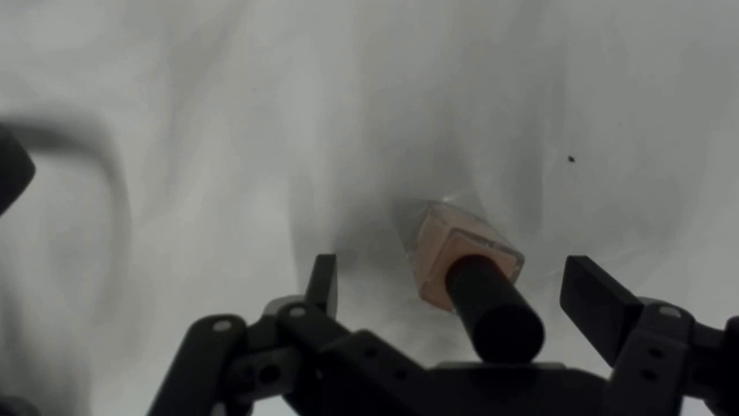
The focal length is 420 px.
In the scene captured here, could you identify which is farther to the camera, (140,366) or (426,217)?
(140,366)

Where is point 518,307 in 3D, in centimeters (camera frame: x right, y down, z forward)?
(3.4, 2.2, 9.8)

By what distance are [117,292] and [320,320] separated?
119 mm

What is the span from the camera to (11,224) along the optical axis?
0.18m

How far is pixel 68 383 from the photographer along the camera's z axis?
193 mm

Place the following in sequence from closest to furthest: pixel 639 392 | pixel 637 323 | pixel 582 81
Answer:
pixel 639 392, pixel 637 323, pixel 582 81

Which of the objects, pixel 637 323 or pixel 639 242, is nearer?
pixel 637 323

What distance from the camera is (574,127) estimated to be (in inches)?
6.53

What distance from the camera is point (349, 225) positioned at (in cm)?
17.5

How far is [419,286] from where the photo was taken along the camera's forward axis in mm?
141

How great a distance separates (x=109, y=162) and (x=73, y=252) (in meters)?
0.04

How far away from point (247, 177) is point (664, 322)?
5.74 inches

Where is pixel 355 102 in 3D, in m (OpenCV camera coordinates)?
(-0.006, -0.042, 0.163)

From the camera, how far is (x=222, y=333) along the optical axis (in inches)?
4.05

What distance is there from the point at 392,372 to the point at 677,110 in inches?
6.17

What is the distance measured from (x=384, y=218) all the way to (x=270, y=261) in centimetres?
5.2

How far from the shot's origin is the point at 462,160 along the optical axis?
0.554 feet

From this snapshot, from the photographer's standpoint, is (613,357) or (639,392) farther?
(613,357)

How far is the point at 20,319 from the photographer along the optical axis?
0.18 meters

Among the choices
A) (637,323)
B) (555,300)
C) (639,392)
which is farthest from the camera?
(555,300)

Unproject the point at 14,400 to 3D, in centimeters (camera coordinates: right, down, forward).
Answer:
(-16.4, 8.7, 19.5)

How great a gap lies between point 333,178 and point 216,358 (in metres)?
0.09

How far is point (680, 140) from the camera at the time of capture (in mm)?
167
